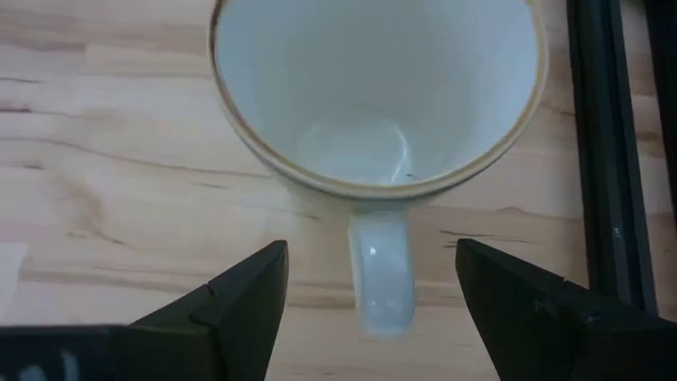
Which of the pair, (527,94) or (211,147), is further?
(211,147)

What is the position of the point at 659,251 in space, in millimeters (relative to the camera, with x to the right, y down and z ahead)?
(190, 35, 201)

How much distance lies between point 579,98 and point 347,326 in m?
0.203

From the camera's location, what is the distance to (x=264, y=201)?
205 mm

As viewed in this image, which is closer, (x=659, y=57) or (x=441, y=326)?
(x=441, y=326)

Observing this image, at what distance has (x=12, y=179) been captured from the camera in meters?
0.205

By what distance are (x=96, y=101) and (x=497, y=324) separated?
25.3 centimetres

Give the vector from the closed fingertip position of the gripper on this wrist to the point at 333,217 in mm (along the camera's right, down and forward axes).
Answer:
(-14, -4, 94)

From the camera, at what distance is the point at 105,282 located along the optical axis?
7.58 inches

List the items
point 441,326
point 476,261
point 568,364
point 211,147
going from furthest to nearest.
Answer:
point 211,147
point 441,326
point 476,261
point 568,364

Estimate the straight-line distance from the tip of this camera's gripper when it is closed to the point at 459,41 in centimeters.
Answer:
8.0

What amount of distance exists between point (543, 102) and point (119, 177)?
272 millimetres

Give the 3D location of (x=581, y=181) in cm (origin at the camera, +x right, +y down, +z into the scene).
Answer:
(14.9, -0.7, 21.0)

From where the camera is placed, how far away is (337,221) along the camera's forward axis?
0.665 feet

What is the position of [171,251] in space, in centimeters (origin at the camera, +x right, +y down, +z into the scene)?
(-9.7, 3.4, 19.7)

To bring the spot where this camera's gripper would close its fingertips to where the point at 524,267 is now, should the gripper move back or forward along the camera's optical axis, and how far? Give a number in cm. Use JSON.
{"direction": "back", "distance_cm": 2.7}

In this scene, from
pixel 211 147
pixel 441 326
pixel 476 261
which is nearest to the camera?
pixel 476 261

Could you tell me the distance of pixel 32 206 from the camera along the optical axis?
0.201 meters

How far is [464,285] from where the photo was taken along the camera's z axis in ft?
0.327

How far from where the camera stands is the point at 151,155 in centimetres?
21.0

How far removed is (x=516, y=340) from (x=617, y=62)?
0.718 ft

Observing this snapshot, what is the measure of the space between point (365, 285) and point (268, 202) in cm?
12.0

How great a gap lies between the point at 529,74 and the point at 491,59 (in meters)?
0.018

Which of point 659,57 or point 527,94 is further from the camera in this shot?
point 659,57

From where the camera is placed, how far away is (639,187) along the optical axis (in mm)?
191

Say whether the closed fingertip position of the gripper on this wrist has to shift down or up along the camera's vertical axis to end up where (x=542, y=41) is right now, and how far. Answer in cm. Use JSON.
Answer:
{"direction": "up", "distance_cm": 6.1}

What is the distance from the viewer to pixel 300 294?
0.193 m
